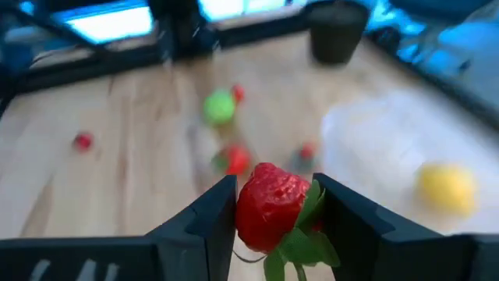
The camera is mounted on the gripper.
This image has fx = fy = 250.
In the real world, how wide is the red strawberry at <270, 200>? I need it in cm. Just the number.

2.1

